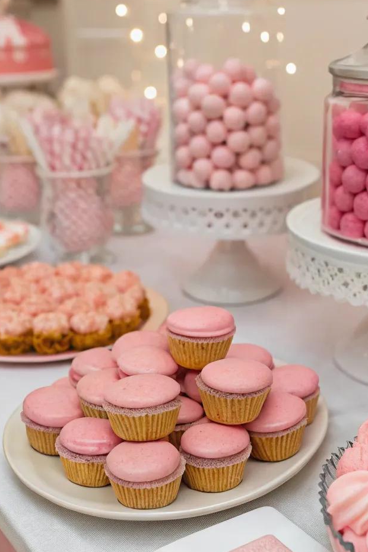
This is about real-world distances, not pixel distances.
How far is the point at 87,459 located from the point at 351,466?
26cm

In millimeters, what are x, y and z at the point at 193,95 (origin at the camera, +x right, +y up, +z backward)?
(16, 289, -1215)

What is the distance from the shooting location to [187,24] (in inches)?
53.1

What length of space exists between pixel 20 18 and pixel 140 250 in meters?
1.54

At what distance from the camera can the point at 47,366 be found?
1110 millimetres

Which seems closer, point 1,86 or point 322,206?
point 322,206

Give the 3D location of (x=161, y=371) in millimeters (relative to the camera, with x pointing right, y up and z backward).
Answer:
(-24, -100, -805)

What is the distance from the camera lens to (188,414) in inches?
31.7

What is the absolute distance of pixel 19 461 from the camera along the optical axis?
32.3 inches

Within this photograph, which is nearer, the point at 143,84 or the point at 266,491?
the point at 266,491

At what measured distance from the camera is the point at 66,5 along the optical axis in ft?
8.12

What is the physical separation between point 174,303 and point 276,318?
0.19m

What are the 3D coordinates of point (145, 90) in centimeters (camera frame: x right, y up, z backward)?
(-11, 52, -213)

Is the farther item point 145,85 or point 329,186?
point 145,85

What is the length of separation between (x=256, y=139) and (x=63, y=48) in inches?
63.8

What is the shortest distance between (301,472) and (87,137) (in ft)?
2.84

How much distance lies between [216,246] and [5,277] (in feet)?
1.24

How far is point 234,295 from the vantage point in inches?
52.6

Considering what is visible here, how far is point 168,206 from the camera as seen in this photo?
124 cm

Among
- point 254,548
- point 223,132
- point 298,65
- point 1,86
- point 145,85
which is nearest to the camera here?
point 254,548

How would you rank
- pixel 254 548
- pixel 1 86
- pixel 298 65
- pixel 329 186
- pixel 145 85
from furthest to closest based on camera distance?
pixel 1 86, pixel 145 85, pixel 298 65, pixel 329 186, pixel 254 548

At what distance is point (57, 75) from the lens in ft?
8.61

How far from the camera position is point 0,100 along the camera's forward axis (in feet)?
6.92
